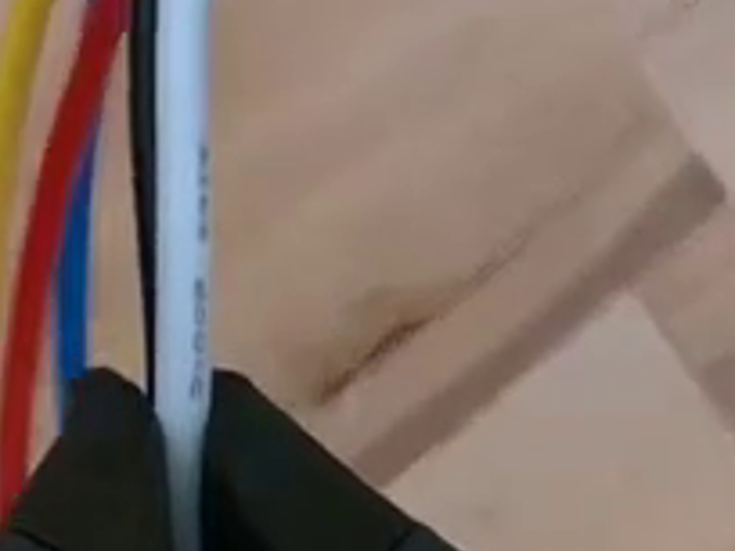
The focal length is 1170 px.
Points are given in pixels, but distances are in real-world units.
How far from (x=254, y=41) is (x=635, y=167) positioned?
0.077 m

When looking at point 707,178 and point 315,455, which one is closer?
point 315,455

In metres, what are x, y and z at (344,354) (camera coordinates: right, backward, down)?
(-0.005, -0.196, 0.013)

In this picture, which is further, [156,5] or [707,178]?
[707,178]

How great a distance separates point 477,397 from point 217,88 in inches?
2.66

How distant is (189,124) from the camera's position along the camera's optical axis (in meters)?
0.099

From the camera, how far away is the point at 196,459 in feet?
0.285

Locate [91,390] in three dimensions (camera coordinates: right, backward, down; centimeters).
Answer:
(-2.3, -9.8, 1.0)

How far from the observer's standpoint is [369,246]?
0.203m

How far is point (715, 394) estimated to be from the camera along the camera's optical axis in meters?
0.229

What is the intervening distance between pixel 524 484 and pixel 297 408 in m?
0.042

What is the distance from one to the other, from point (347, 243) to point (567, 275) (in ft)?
0.140

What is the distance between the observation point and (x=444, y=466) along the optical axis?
0.658 ft

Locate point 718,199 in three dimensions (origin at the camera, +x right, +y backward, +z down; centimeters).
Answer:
(6.3, -24.0, -1.5)

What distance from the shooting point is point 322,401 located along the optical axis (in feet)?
0.633

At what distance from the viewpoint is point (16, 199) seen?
177 mm

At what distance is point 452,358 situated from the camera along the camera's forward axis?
0.206m

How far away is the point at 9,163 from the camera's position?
6.87 inches

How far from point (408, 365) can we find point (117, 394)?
0.351ft
